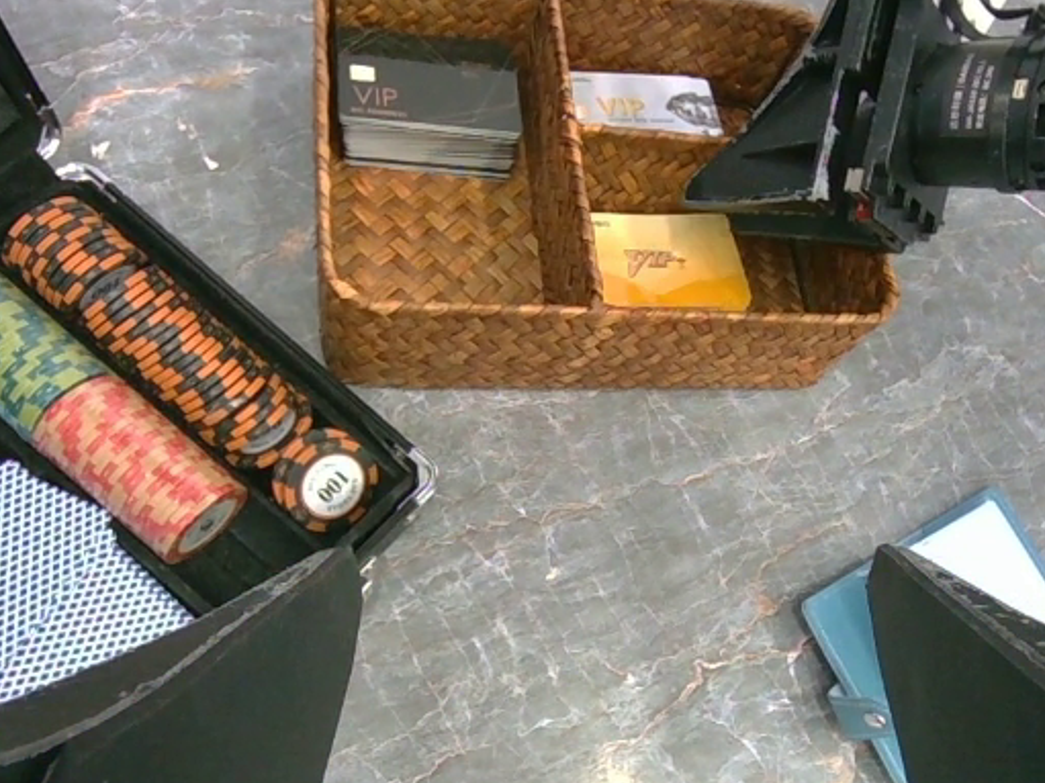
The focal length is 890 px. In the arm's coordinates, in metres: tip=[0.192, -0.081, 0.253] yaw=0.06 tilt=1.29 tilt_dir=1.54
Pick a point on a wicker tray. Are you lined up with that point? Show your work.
Wicker tray: pixel (434, 234)
Spot straight below the gripper: (449, 726)
Offset right in the image ≈ -0.026 m
Offset up in the image ≈ 0.237 m
Image right, in the arm's axes = (cos(yaw), sin(yaw)) = (cos(0.06), sin(0.06)) = (0.998, 0.060)
Image up, in the arm's axes = (-sin(yaw), cos(yaw)) = (-0.060, 0.998)
Move = offset right × image right + offset up × image up = -0.026 × (0.998, 0.060) + 0.237 × (-0.060, 0.998) = (-0.040, 0.235) m
Goal = tip + move = (0.192, -0.081) + (-0.040, 0.235) = (0.152, 0.154) m
Length of the move = √((-0.040)² + 0.235²) = 0.238 m
Lined up (within 0.02 m)? 0.238 ≥ 0.02, so no
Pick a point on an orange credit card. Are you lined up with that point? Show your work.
Orange credit card: pixel (667, 252)
Spot straight below the gripper: (449, 726)
Offset right in the image ≈ 0.090 m
Offset up in the image ≈ 0.234 m
Image right, in the arm's axes = (cos(yaw), sin(yaw)) = (cos(0.06), sin(0.06)) = (0.998, 0.060)
Image up, in the arm's axes = (-sin(yaw), cos(yaw)) = (-0.060, 0.998)
Move = offset right × image right + offset up × image up = 0.090 × (0.998, 0.060) + 0.234 × (-0.060, 0.998) = (0.076, 0.239) m
Goal = tip + move = (0.192, -0.081) + (0.076, 0.239) = (0.268, 0.158) m
Length of the move = √(0.076² + 0.239²) = 0.251 m
Lined up (within 0.02 m)? 0.251 ≥ 0.02, so no
